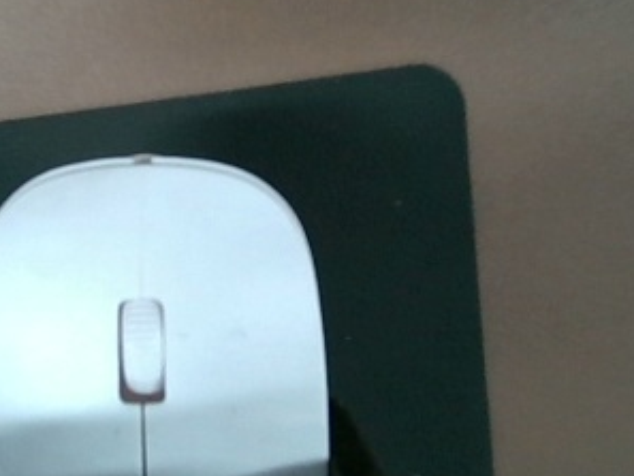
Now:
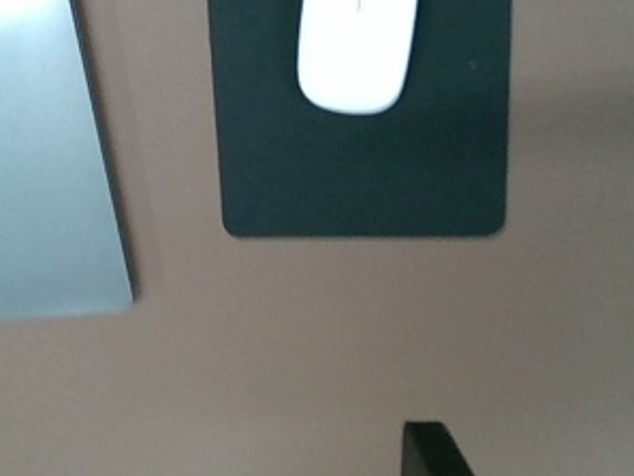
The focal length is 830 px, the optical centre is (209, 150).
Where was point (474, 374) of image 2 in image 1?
out of view
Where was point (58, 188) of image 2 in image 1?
out of view
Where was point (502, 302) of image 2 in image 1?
out of view
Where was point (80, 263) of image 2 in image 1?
out of view
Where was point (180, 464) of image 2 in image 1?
out of view
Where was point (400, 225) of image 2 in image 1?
out of view
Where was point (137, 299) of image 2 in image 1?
out of view
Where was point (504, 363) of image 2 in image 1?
out of view
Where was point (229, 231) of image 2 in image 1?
out of view
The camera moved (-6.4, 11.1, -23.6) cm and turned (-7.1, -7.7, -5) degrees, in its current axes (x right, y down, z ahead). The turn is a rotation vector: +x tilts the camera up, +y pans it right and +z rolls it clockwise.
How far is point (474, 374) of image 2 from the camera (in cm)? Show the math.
In image 1: out of view, so can't triangulate
Depth by eye ≈ 50.6 cm
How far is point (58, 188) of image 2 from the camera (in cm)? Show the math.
In image 1: out of view, so can't triangulate
Depth by eye ≈ 50.2 cm
